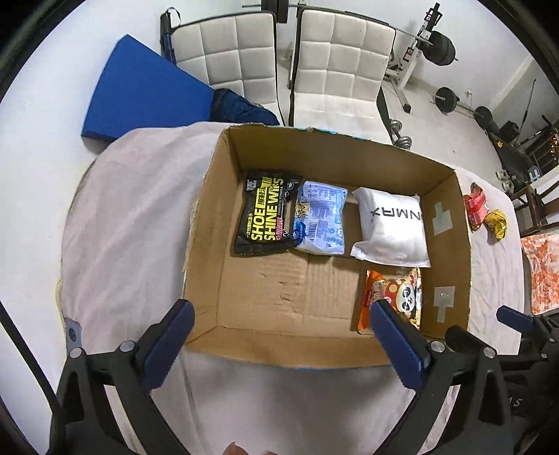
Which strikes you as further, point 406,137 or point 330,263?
point 406,137

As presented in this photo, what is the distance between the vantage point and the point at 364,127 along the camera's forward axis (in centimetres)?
75.6

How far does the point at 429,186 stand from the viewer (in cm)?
28.5

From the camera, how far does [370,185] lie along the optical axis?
0.320 meters

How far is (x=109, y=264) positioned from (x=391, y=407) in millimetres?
526

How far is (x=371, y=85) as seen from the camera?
2.357 ft

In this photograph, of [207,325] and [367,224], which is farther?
[367,224]

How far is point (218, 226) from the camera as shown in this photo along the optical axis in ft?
0.861

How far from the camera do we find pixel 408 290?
0.758 ft

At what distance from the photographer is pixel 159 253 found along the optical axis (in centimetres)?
28.7

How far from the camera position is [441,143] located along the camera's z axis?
1320mm

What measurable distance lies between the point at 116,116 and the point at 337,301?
1.923 feet

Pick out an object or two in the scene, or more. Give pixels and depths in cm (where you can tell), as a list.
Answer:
- blue-white pack (319, 217): 27.7 cm
- orange panda snack bag (394, 297): 23.2 cm
- open cardboard box (205, 217): 22.3 cm
- black shoe-shine wipes pack (264, 213): 29.1 cm
- red packet (476, 206)
- yellow packet (498, 222)

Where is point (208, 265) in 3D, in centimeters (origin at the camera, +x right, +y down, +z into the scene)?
(-8.4, 3.3, 24.0)

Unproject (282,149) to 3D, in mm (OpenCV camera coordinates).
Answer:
(2, -115, 266)

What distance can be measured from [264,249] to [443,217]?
276 mm

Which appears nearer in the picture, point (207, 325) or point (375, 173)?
point (207, 325)

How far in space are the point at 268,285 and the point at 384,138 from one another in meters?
0.788
